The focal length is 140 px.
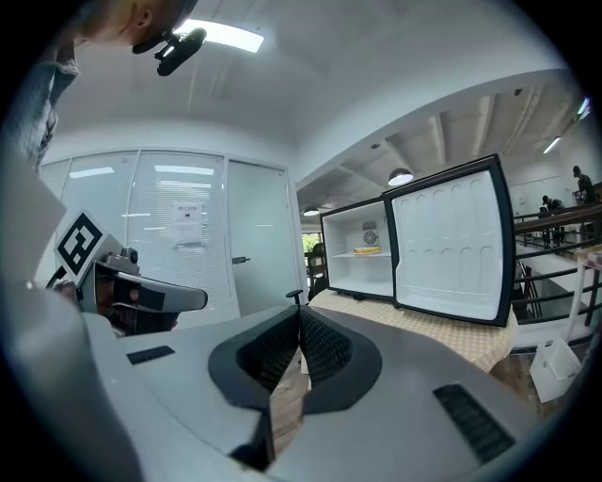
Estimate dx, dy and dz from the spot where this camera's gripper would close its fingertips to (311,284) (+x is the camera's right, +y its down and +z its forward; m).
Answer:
(0.123, 0.479, 1.465)

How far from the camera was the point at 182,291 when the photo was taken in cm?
12.2

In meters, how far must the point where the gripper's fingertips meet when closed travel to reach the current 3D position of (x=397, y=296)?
0.497

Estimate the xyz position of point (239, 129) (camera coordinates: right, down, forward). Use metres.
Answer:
(-0.919, -1.606, 1.704)

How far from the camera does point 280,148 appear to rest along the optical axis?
6.919ft

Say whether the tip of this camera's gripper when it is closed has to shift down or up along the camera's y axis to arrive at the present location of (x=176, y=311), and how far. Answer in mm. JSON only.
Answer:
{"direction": "down", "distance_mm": 26}

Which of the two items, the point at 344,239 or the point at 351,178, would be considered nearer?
the point at 344,239

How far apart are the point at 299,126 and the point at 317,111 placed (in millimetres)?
452

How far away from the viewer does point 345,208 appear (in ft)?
2.280

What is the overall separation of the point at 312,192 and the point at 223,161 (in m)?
3.163

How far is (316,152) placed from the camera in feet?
6.115

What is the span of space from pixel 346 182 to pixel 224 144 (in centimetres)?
351.9

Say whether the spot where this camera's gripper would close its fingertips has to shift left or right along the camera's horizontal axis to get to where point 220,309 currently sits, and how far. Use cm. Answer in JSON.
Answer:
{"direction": "left", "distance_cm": 88.6}

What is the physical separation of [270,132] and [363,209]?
227.4cm

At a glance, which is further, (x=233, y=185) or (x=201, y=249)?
(x=233, y=185)

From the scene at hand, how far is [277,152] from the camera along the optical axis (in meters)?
2.061

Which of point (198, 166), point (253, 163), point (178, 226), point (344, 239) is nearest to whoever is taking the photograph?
point (344, 239)

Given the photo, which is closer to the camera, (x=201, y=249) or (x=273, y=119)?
(x=201, y=249)

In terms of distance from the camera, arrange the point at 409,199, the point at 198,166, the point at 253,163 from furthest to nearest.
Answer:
1. the point at 253,163
2. the point at 198,166
3. the point at 409,199

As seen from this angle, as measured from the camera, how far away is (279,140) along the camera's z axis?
2117 mm

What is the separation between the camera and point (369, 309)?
55.3 centimetres

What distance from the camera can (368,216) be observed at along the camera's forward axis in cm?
80.5

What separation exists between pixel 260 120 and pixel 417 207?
2640 mm

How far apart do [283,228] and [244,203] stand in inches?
25.06

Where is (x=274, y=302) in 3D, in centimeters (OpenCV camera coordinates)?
(-36.5, 85.9, 177.9)

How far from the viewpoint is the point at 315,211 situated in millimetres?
4536

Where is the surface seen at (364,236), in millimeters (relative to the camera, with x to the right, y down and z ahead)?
(383, -8, 826)
